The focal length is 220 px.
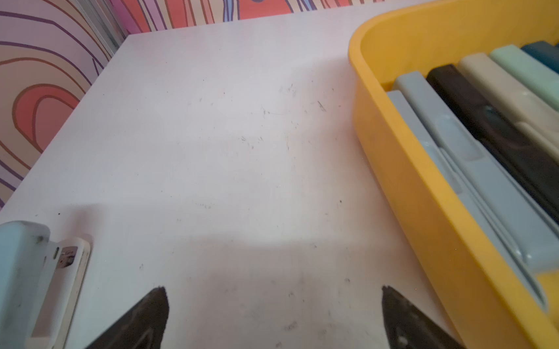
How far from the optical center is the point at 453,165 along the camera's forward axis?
0.455 feet

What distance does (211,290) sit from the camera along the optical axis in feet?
0.468

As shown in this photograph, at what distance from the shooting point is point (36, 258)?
0.126m

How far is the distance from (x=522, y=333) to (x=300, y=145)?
15.8 cm

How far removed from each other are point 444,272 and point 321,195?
8.3 cm

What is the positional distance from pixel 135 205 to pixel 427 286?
0.721ft

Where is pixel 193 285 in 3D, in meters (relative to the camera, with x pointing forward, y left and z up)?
(0.145, 0.058, -0.070)

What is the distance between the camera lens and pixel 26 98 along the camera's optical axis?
0.878 ft

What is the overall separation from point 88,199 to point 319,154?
21.0 cm

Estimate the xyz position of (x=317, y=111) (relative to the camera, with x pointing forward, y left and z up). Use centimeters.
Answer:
(22.1, -3.7, 5.8)

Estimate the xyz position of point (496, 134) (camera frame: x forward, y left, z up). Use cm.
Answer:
(14.4, -13.6, 2.3)

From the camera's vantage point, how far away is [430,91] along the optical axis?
16.8 centimetres

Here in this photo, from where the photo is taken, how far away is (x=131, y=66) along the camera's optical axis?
0.317 metres

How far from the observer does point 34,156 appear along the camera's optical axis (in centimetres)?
26.9

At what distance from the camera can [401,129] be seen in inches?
4.33

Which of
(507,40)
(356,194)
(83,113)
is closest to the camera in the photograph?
(356,194)

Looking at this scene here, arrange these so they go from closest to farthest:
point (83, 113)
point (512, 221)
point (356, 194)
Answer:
point (512, 221) → point (356, 194) → point (83, 113)

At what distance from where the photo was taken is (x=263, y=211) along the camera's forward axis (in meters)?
0.169

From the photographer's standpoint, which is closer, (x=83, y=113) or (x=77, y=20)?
(x=83, y=113)

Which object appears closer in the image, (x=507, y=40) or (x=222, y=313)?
(x=222, y=313)

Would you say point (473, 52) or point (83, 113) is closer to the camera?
point (473, 52)

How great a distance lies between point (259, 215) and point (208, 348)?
0.269ft

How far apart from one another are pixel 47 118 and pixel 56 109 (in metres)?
0.019
